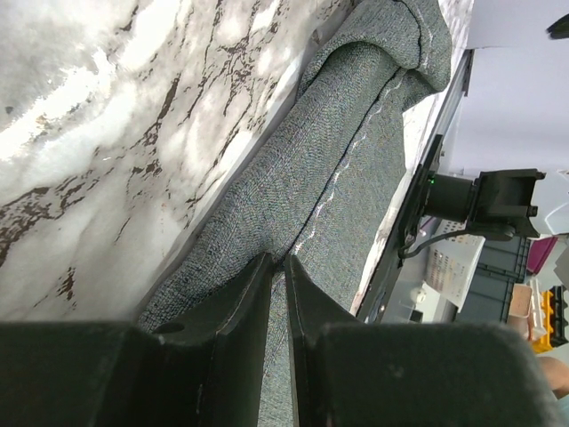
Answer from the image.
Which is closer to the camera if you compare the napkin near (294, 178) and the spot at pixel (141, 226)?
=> the spot at pixel (141, 226)
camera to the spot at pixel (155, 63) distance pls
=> ~0.09 meters
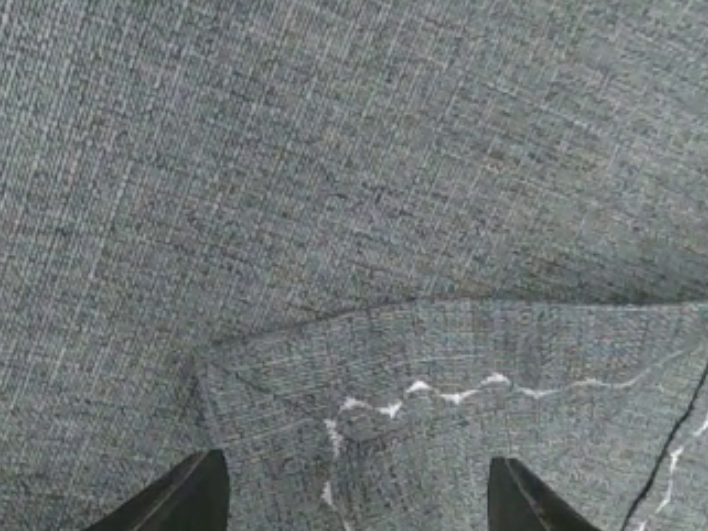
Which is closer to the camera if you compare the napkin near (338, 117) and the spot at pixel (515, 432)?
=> the napkin near (338, 117)
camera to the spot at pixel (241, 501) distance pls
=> ~0.17 meters
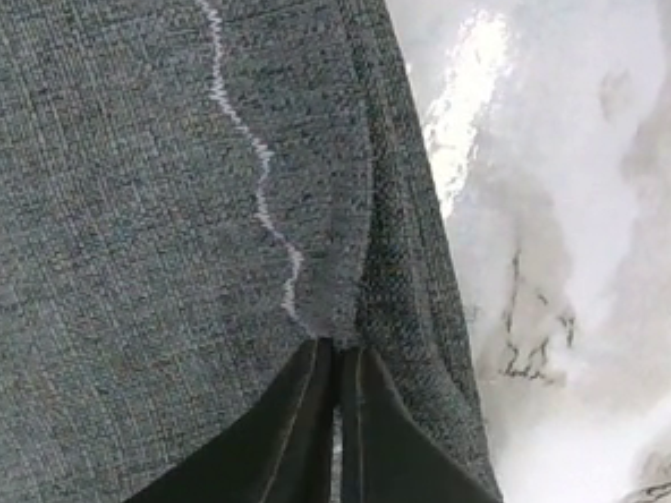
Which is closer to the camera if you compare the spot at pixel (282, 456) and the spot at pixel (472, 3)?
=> the spot at pixel (282, 456)
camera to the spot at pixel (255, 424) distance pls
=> ~0.11 meters
